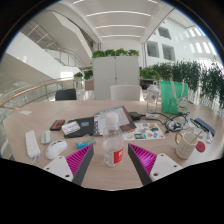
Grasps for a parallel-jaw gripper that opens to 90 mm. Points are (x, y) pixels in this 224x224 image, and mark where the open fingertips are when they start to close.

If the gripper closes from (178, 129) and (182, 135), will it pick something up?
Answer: No

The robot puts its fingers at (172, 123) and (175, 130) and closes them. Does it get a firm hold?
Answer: Yes

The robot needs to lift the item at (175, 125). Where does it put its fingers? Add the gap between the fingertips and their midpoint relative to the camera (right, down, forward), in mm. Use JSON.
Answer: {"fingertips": [[171, 124], [176, 130]], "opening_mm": 64, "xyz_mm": [346, 88, 395]}

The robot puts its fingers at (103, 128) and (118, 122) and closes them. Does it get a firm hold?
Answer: Yes

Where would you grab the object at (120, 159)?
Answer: [[102, 132], [122, 120]]

